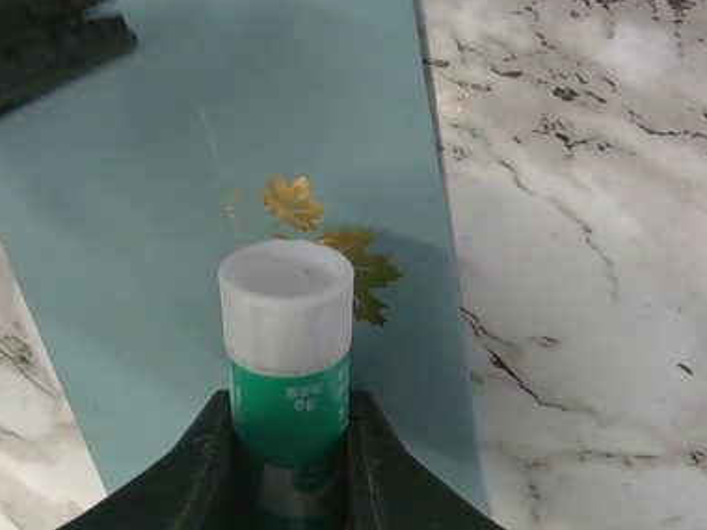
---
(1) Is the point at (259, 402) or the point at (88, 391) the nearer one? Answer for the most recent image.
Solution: The point at (259, 402).
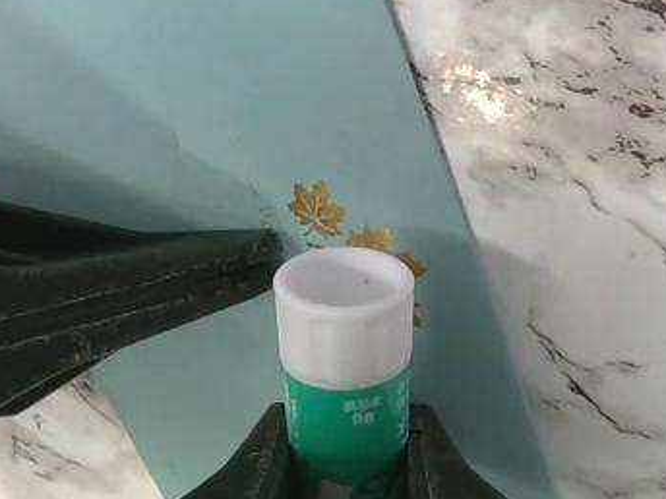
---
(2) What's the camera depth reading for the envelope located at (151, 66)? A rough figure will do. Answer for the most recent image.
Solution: 147mm.
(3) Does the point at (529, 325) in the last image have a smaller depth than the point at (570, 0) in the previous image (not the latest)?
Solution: Nope.
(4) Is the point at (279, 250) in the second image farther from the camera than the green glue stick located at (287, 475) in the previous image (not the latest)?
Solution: Yep.
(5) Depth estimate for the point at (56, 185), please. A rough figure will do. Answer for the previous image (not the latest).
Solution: 158mm.
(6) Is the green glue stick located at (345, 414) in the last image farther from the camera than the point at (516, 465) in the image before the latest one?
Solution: Nope.
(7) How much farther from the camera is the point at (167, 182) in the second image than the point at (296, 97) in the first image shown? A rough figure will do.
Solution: 30mm.
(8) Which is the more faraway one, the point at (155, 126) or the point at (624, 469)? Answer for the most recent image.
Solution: The point at (155, 126).
